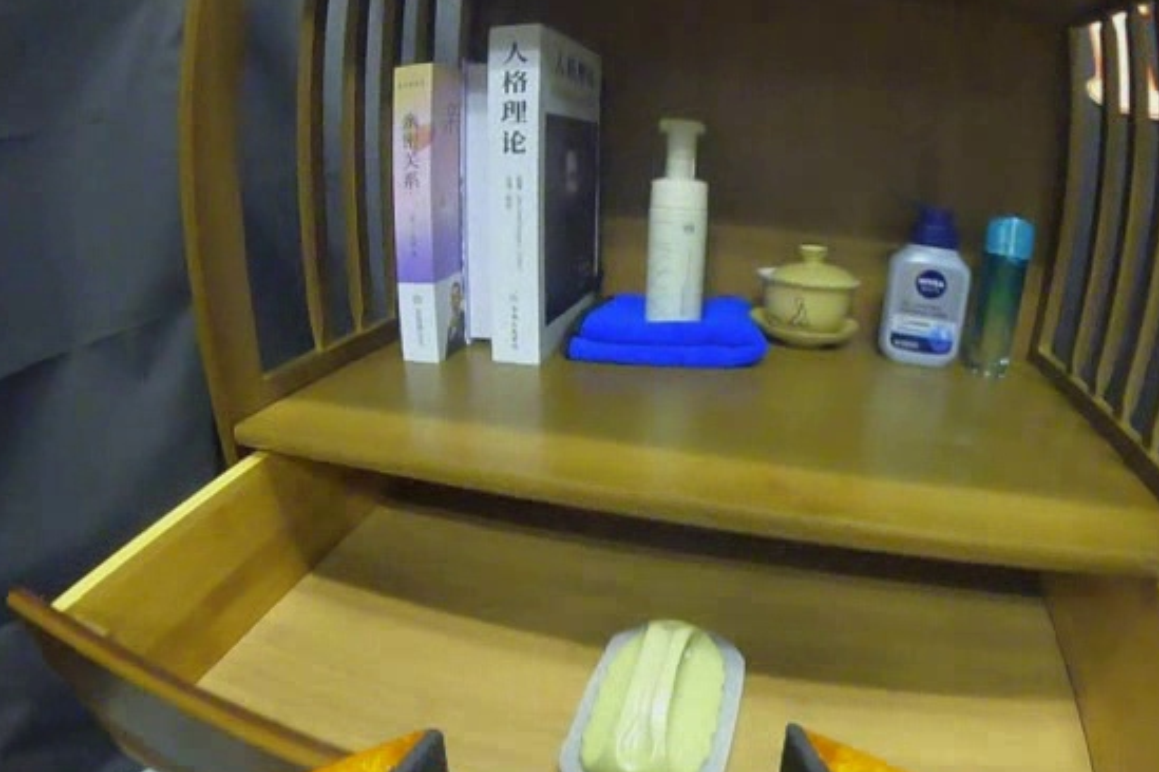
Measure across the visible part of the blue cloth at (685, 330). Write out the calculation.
True size: about 12.6 cm
Opposite edges: (577, 328), (761, 333)
Apparent size = sqrt((761 - 577)^2 + (333 - 328)^2) = 184 px
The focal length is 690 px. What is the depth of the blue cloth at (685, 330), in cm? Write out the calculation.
Depth = focal length * true size / apparent size = 690 * 12.6 / 184 = 47.2 cm
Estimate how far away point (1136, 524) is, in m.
0.278
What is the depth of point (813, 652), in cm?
37.1
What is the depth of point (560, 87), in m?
0.397
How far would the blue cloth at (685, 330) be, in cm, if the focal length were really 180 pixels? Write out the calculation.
Depth = focal length * true size / apparent size = 180 * 12.6 / 184 = 12.3 cm
